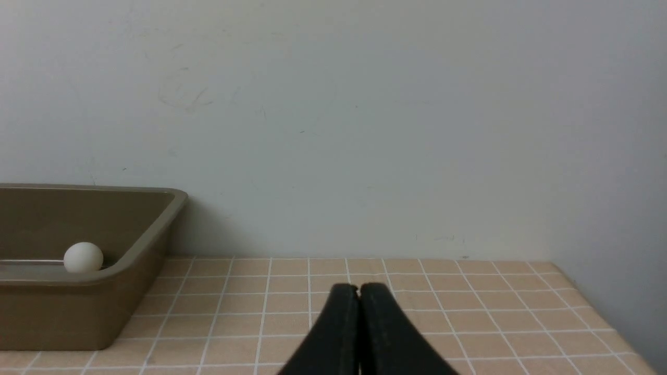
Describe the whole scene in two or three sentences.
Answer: A plain, pale wall stands behind a tan floor marked with light lines. On the left is a brown, open container-like object with a round white object in it. Dark gripper fingers reach up from the bottom edge of the photo.
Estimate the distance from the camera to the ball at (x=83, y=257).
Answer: 0.541m.
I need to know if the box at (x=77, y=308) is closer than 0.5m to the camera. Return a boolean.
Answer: True
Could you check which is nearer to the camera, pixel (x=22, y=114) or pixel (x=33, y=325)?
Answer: Pixel (x=33, y=325).
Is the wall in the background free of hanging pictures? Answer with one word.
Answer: Yes
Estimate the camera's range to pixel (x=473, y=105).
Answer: 0.559m.
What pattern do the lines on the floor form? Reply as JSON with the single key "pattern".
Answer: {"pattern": "grid"}
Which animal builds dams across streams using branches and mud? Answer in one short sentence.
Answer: The beaver builds dams across streams.
